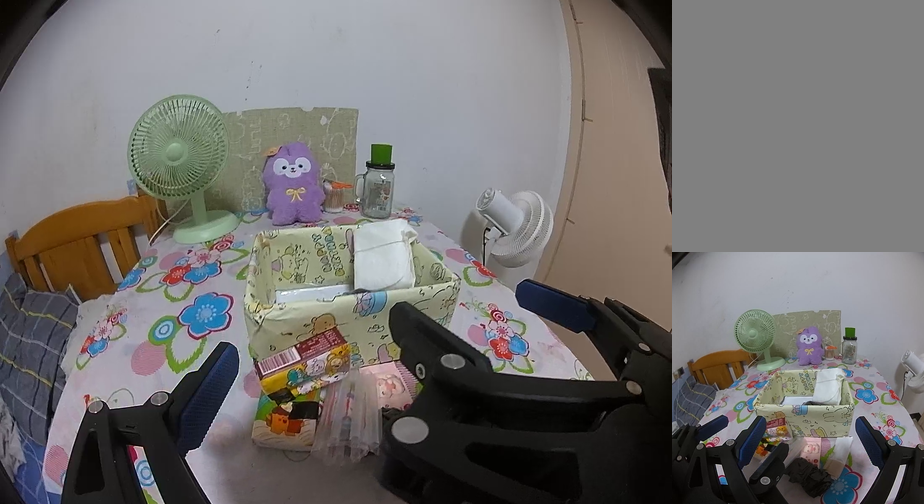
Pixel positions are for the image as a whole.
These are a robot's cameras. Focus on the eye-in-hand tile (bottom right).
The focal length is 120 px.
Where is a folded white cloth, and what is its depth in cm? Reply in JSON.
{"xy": [828, 388], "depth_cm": 28.1}
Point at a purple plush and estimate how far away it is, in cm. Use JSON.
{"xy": [809, 346], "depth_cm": 59.6}
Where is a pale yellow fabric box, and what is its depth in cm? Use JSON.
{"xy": [821, 420], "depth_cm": 22.2}
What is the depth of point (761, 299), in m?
0.56
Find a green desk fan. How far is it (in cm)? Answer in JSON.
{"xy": [756, 338], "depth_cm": 48.1}
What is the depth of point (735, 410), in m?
0.35
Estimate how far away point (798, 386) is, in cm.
35.9
